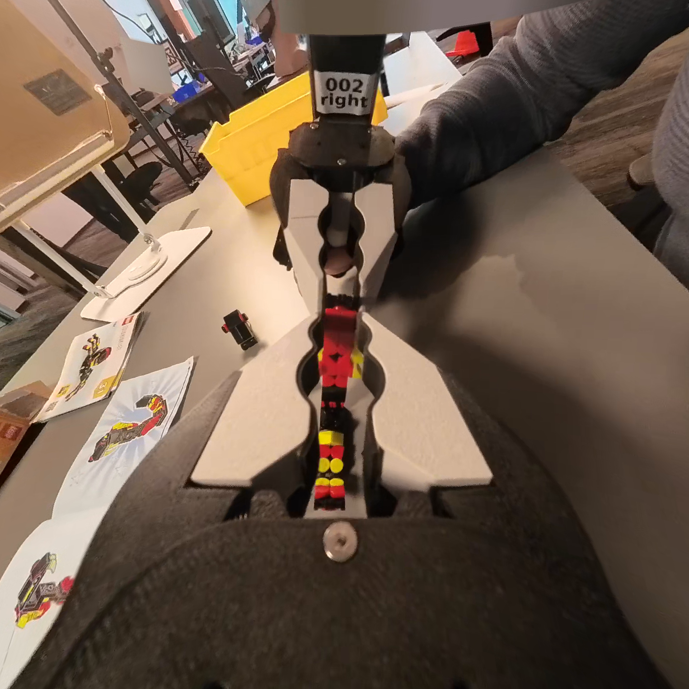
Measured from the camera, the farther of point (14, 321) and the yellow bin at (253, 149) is point (14, 321).
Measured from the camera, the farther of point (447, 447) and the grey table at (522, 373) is the grey table at (522, 373).
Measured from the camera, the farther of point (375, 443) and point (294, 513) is point (294, 513).
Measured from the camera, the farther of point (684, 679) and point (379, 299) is point (379, 299).
